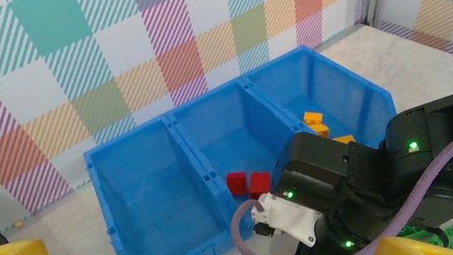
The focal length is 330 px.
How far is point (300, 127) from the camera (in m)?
0.485
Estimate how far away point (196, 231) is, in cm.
51.6
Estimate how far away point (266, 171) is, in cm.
57.0
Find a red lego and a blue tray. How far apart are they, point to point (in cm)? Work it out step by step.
Red lego: pixel (237, 180), depth ≈ 53.4 cm
Blue tray: pixel (168, 206), depth ≈ 56.0 cm
Offset in the image plane ≈ 12.6 cm
Depth offset = 56.0 - 53.4 = 2.6 cm
Distance = √(offset in the image plane² + depth offset²) = √(12.6² + 2.6²) = 12.9 cm
